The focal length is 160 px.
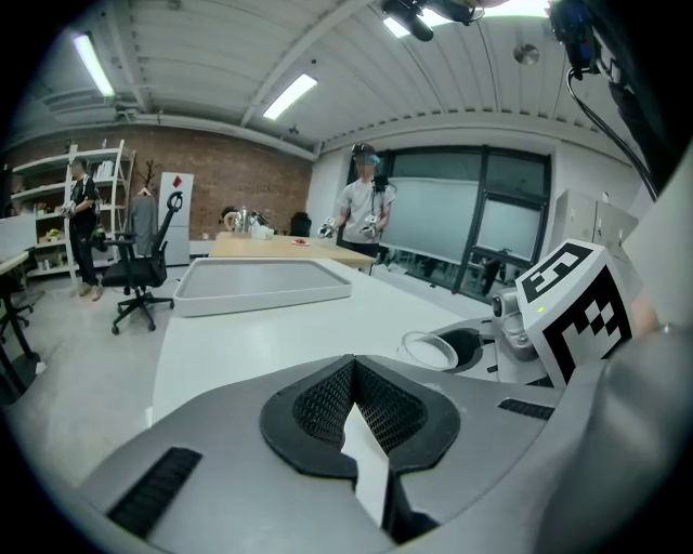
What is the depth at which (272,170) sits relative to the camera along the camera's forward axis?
3061 mm

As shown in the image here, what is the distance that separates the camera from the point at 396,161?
2.635m

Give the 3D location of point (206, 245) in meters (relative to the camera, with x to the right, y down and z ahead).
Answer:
(-2.911, -0.582, 2.662)

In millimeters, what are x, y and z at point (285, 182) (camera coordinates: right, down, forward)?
(-1501, -2121, 3357)

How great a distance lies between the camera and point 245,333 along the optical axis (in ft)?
0.700

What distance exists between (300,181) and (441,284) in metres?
3.785

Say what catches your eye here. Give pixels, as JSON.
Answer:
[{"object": "cup", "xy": [431, 350]}]

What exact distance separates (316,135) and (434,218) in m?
2.999

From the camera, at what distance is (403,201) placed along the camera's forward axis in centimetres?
261.1

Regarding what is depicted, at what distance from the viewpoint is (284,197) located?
347.8cm

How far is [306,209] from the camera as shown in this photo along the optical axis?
394.4cm

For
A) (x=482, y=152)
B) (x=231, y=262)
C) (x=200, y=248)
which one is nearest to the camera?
(x=231, y=262)

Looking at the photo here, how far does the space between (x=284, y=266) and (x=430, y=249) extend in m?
2.438

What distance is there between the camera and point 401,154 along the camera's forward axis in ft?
8.248

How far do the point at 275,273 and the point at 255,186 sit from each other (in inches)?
142.51

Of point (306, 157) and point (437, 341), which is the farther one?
point (306, 157)

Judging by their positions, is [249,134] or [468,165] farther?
[249,134]

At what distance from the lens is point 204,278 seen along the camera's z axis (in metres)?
0.302
